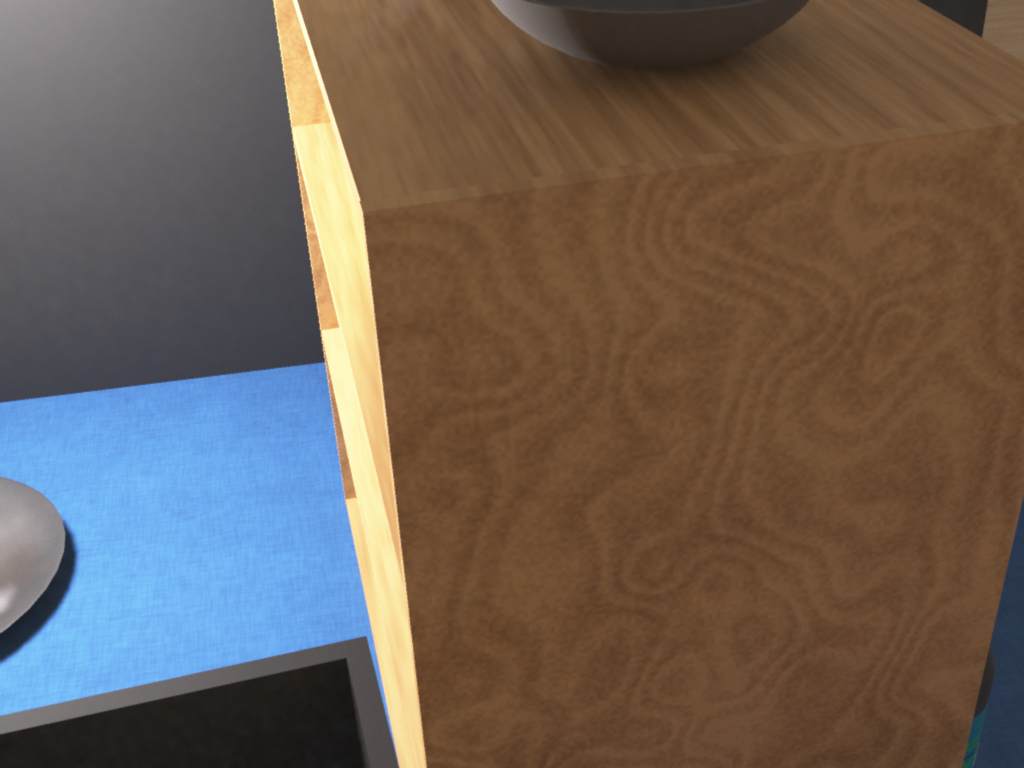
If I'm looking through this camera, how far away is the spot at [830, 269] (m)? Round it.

0.44 meters.

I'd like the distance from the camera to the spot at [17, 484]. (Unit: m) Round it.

1.10 meters.

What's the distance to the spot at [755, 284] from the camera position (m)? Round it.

0.44 meters.

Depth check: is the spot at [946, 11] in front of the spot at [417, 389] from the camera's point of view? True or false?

False.

